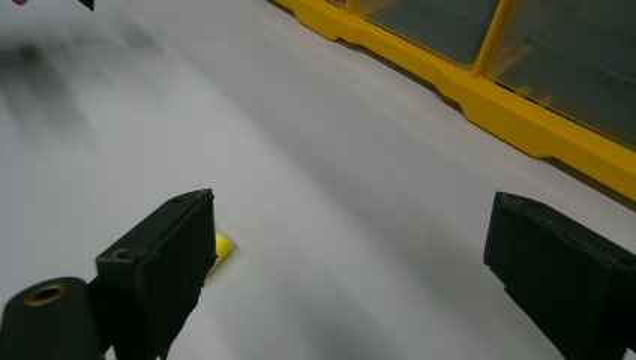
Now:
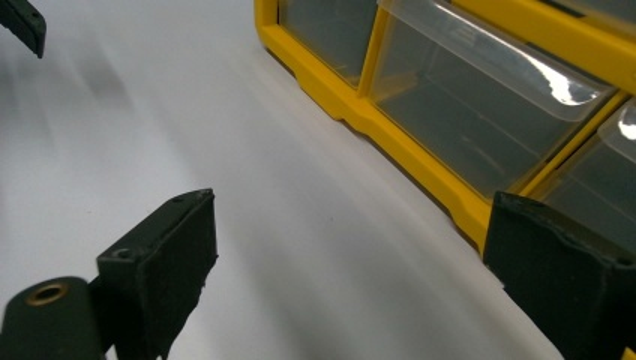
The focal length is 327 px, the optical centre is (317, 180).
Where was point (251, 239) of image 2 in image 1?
[275, 124]
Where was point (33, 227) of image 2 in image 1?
[112, 136]
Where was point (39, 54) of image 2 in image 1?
[93, 13]
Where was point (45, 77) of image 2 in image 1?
[94, 44]
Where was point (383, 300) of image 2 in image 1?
[384, 150]
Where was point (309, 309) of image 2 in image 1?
[327, 161]
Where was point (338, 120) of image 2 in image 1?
[335, 41]
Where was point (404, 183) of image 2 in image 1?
[395, 75]
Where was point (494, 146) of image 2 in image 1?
[457, 13]
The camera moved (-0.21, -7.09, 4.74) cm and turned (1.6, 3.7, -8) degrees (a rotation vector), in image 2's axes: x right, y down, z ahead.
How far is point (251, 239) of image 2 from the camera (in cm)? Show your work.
In image 1: (275, 124)
Lens distortion: small
With the camera's turn undone = (275, 124) rotated by (-1.6, -3.7, 8) degrees = (261, 126)
Shift in y = 126 − 239 = -113 px
Pixels from centre = 126 − 180 = -54 px
Depth = (focal length × move down − pixels from centre × move ahead) ÷ shift = (327 × (-7.09) − (-54) × 4.74) ÷ (-113) = (-2318.43 − (-255.96)) ÷ (-113) = -2062.47 ÷ (-113) = 18.3 cm
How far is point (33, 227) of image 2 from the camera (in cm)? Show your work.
In image 1: (112, 136)
Lens distortion: small
With the camera's turn undone = (112, 136) rotated by (-1.6, -3.7, 8) degrees = (90, 113)
Shift in y = 113 − 227 = -114 px
Pixels from centre = 113 − 180 = -67 px
Depth = (focal length × move down − pixels from centre × move ahead) ÷ shift = (327 × (-7.09) − (-67) × 4.74) ÷ (-114) = (-2318.43 − (-317.58)) ÷ (-114) = -2000.85 ÷ (-114) = 17.6 cm
